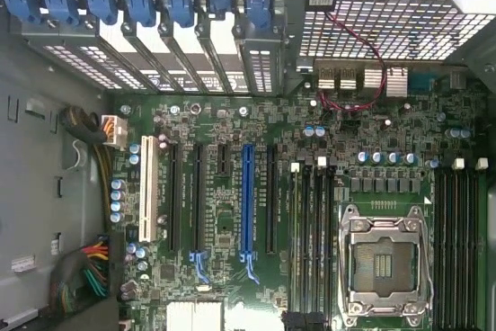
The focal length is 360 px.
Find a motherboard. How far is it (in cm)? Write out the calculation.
Pixel: (262, 208)
Endpoints: (126, 237), (485, 233)
Span in pixels = √((485 − 126)² + (237 − 233)²) = 359 px
Physical span ≈ 31.0 cm
Depth = focal length × physical span ÷ span in pixels = 360 × 31.0 ÷ 359 = 31.1 cm
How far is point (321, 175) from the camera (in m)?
0.301
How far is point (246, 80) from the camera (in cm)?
26.9
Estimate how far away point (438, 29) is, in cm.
22.3
